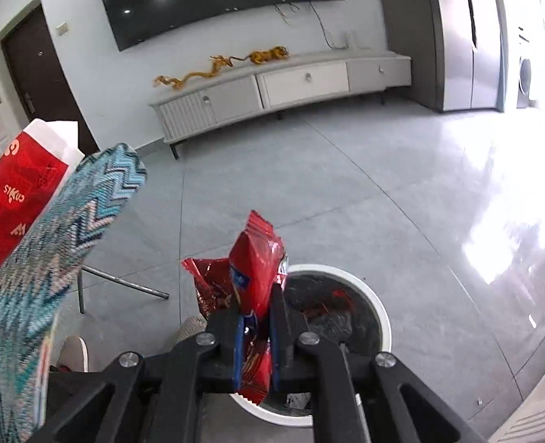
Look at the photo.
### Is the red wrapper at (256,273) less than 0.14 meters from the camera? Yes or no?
yes

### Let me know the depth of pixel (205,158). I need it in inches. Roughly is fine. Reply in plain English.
The distance from the camera to pixel (205,158) is 54 inches.

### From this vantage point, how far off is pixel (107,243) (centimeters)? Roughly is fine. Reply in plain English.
The camera is separated from pixel (107,243) by 97 centimeters.

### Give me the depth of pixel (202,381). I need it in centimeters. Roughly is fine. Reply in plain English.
From the lens, pixel (202,381) is about 6 centimeters away.

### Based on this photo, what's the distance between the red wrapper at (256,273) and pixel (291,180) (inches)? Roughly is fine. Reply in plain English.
Measured in 3D, the distance from the red wrapper at (256,273) to pixel (291,180) is 38 inches.

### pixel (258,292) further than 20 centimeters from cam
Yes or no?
no

